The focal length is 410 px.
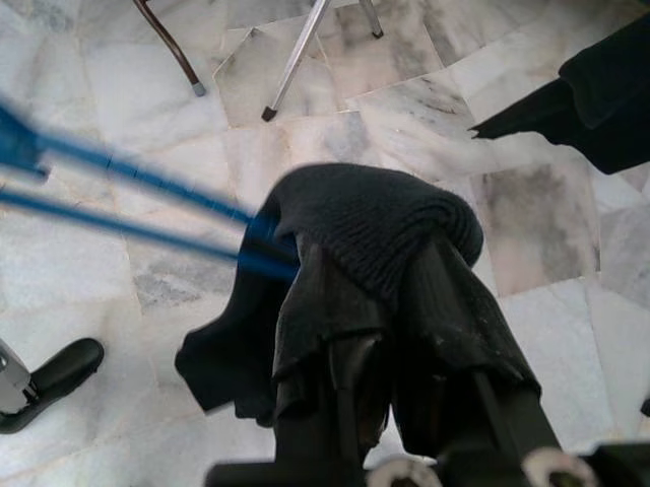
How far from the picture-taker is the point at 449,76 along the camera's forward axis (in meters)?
1.158

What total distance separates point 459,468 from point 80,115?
3.603 ft

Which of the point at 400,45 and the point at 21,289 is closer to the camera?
the point at 21,289

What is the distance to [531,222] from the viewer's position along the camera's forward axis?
3.328 ft

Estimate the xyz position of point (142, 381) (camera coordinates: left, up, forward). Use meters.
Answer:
(0.332, -0.259, 0.764)

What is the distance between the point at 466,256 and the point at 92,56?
3.890ft

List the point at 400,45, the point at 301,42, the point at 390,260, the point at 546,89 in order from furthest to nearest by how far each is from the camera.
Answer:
the point at 400,45, the point at 301,42, the point at 546,89, the point at 390,260

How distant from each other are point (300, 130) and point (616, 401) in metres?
0.922

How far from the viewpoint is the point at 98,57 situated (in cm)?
101.1

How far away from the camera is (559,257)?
3.254 ft

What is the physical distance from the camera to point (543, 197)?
3.437 ft

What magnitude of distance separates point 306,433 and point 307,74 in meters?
1.104

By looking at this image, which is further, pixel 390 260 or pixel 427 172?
pixel 427 172

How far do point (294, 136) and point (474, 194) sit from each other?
1.512 ft

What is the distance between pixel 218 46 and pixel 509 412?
116.6 cm

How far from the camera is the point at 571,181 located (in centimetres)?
108.1

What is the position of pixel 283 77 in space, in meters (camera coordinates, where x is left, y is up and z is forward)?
(0.093, 0.372, 0.954)

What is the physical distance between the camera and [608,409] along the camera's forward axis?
882mm

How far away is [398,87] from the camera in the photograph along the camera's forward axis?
1112 millimetres

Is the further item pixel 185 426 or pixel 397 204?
pixel 185 426

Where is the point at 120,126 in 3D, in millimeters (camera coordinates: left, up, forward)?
(465, 260, 950)

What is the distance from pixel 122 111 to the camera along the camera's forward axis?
3.166 ft

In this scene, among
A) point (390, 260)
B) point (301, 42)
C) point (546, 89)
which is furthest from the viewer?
point (301, 42)
